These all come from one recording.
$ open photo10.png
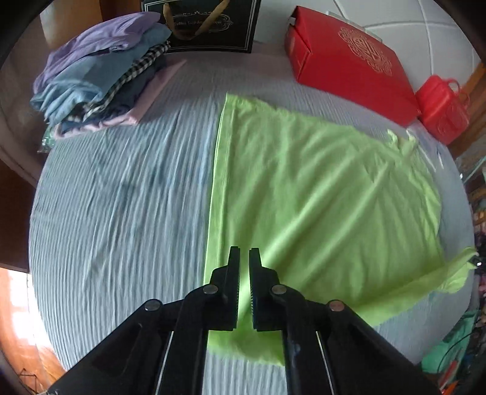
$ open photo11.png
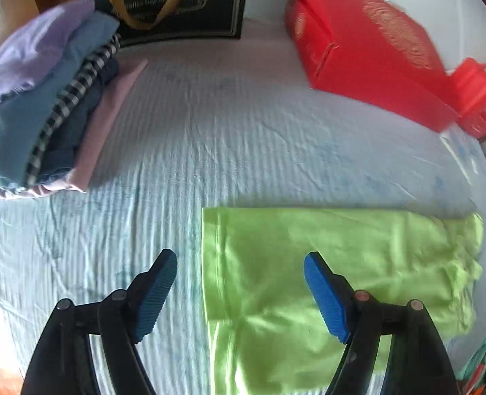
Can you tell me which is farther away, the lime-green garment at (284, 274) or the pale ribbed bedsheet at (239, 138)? The pale ribbed bedsheet
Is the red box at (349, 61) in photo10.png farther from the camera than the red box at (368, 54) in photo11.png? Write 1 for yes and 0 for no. 1
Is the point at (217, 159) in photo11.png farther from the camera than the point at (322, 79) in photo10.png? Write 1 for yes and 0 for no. 0
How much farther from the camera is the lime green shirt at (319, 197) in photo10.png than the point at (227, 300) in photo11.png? 0.065 metres
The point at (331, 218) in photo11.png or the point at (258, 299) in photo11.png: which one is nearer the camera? The point at (258, 299) in photo11.png
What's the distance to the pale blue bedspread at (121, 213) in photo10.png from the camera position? 0.205 metres
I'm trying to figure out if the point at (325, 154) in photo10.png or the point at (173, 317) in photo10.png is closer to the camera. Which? The point at (173, 317) in photo10.png
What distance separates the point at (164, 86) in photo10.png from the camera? 0.290 metres
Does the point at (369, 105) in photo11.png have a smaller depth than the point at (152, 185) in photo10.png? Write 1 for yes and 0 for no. 0
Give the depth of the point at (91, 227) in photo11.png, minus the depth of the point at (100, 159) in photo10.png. -0.047 metres
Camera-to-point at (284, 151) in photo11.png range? 0.230 metres
